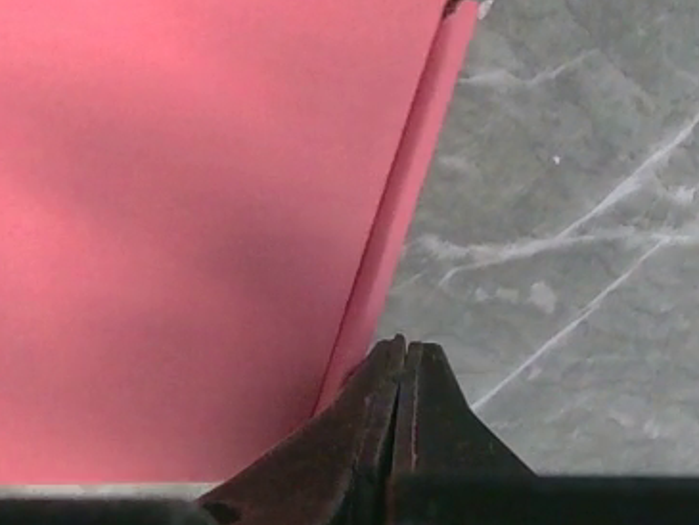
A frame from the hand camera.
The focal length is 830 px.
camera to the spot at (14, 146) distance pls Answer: Looks like 4.1 inches.
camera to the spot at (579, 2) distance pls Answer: Looks like 5.9 inches.
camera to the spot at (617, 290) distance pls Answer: Looks like 7.2 inches.
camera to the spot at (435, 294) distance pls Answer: Looks like 6.4 inches.
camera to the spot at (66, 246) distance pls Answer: Looks like 4.3 inches.
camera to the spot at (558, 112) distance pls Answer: Looks like 6.2 inches.
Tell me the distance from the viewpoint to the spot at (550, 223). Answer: 6.6 inches.
